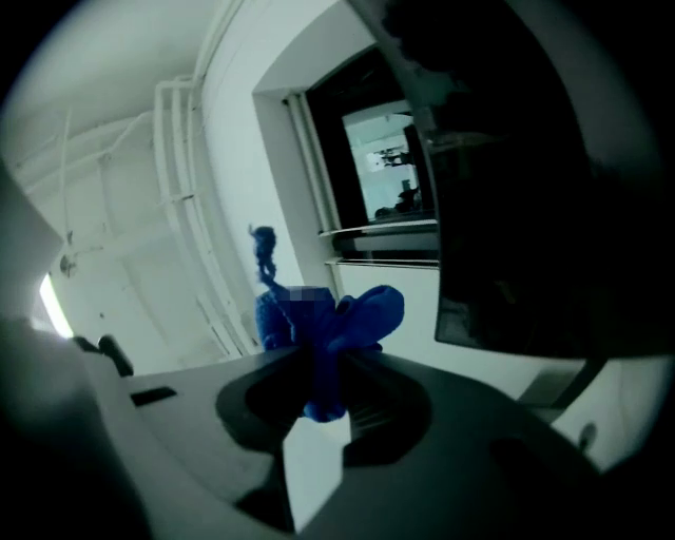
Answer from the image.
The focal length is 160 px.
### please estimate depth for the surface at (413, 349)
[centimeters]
It's about 61.1 cm away.

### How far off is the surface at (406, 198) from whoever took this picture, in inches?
I'd say 21.4 in.

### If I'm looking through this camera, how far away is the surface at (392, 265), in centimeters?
55.0 cm from the camera.

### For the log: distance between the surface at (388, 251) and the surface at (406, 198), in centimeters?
21.8 cm or so.

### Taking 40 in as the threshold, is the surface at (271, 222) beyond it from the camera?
no

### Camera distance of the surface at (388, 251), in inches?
Around 24.5 in.

